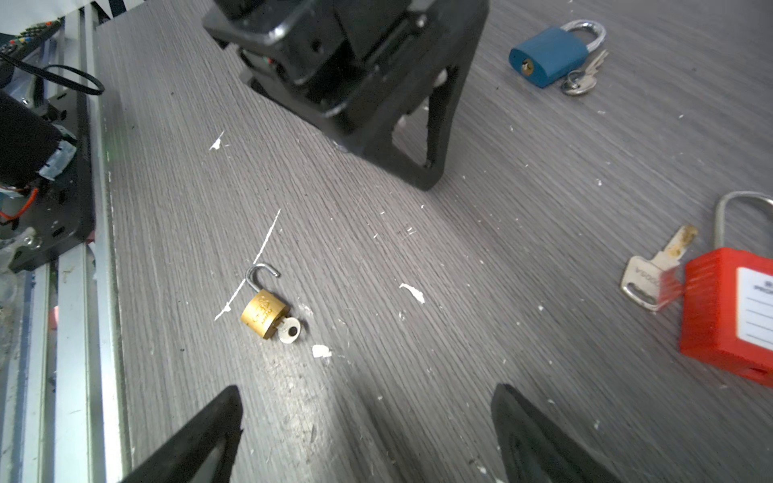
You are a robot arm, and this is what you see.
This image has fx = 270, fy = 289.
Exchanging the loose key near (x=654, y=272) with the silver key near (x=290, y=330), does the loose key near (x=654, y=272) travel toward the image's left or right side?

left

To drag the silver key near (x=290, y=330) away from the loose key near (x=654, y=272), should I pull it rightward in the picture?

no

